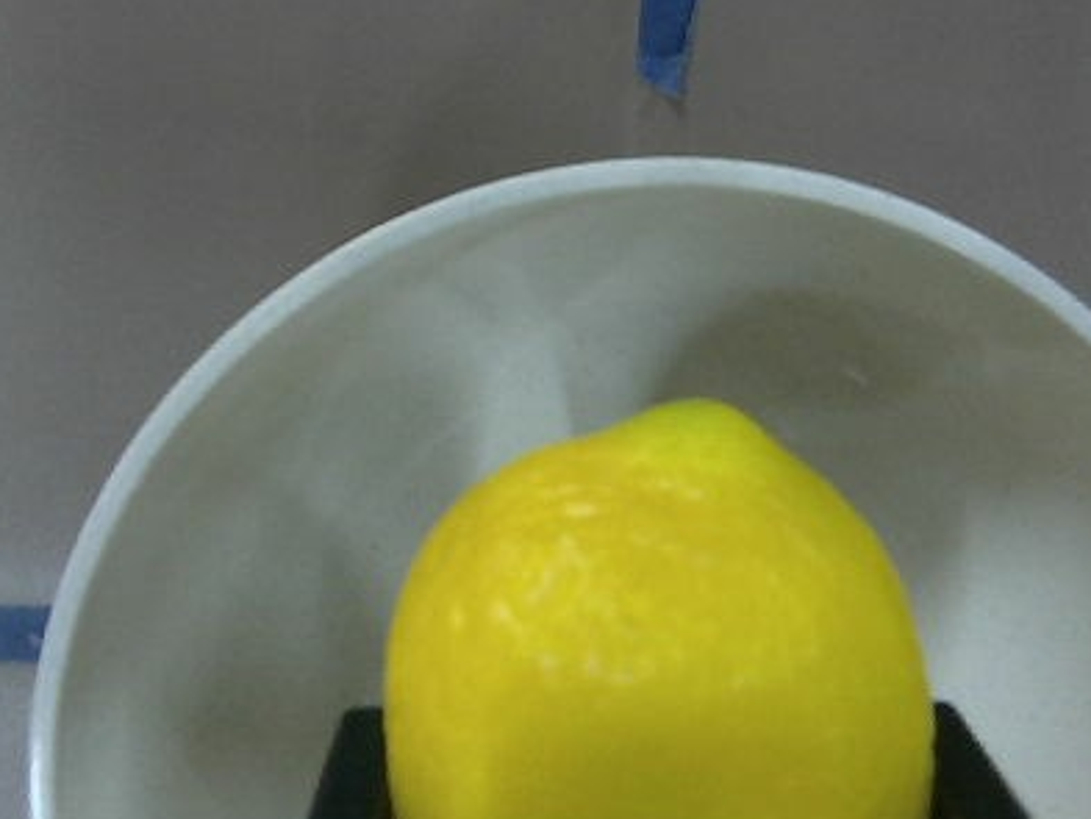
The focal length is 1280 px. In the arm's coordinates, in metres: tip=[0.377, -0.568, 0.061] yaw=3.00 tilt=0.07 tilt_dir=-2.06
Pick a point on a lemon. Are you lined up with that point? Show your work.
Lemon: pixel (659, 706)
Going straight down, the gripper lands at: (647, 778)
Offset right in the picture ≈ 0.000 m
Offset up in the picture ≈ 0.016 m
Picture right, in the arm's axes = (cos(yaw), sin(yaw)) = (cos(3.00), sin(3.00)) = (-0.990, 0.141)
Picture up, in the arm's axes = (-sin(yaw), cos(yaw)) = (-0.141, -0.990)
Move = offset right × picture right + offset up × picture up = 0.000 × (-0.990, 0.141) + 0.016 × (-0.141, -0.990) = (-0.002, -0.016) m
Target = tip + move = (0.377, -0.568) + (-0.002, -0.016) = (0.375, -0.584) m
Length of the move = √((-0.002)² + (-0.016)²) = 0.016 m
Lined up (within 0.02 m)? 0.016 < 0.02, so yes
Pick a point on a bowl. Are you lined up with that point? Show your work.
Bowl: pixel (1053, 512)
Going straight down, the gripper lands at: (647, 778)
Offset right in the picture ≈ 0.061 m
Offset up in the picture ≈ 0.028 m
Picture right, in the arm's axes = (cos(yaw), sin(yaw)) = (cos(3.00), sin(3.00)) = (-0.990, 0.141)
Picture up, in the arm's axes = (-sin(yaw), cos(yaw)) = (-0.141, -0.990)
Move = offset right × picture right + offset up × picture up = 0.061 × (-0.990, 0.141) + 0.028 × (-0.141, -0.990) = (-0.064, -0.019) m
Target = tip + move = (0.377, -0.568) + (-0.064, -0.019) = (0.313, -0.587) m
Length of the move = √((-0.064)² + (-0.019)²) = 0.067 m
Lined up (within 0.02 m)? 0.067 ≥ 0.02, so no
